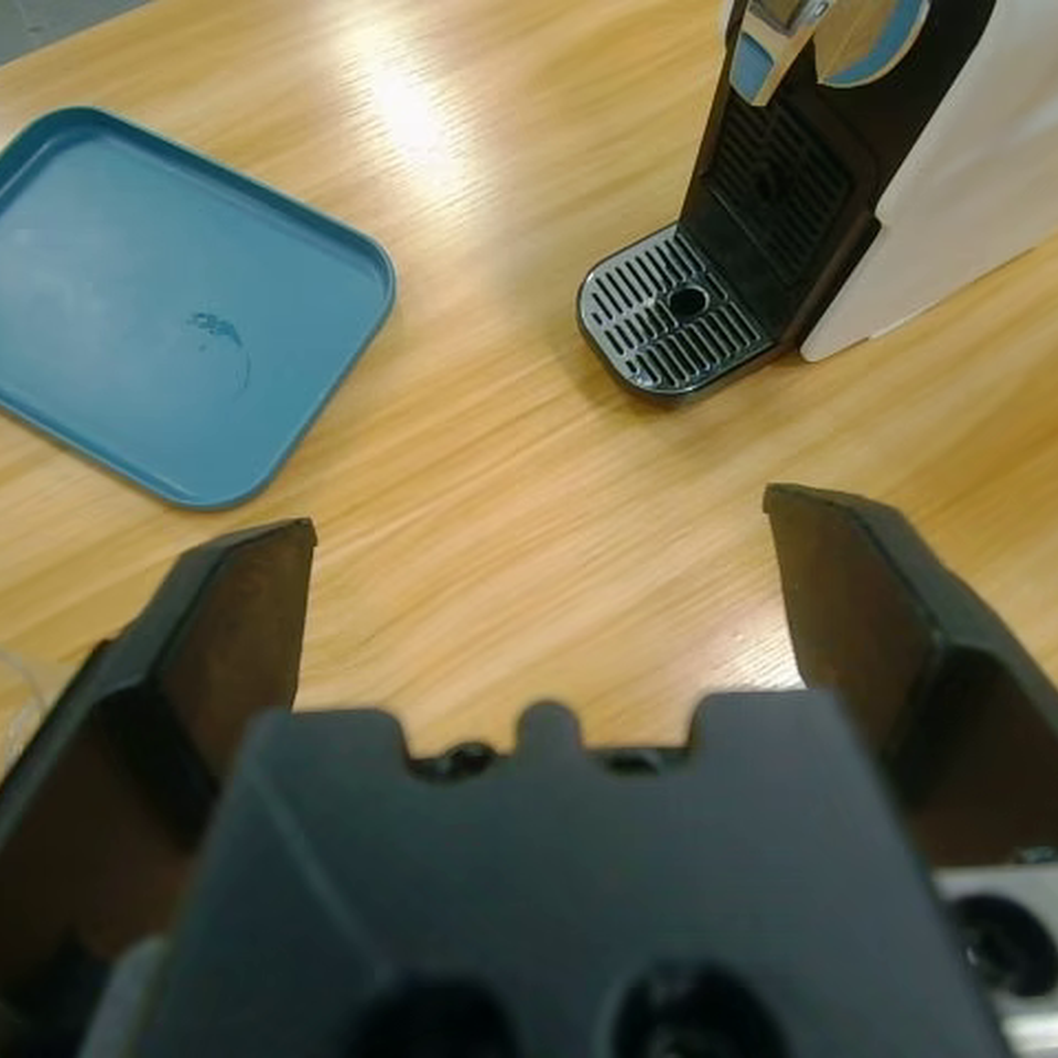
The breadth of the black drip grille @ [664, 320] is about 7.0 centimetres.
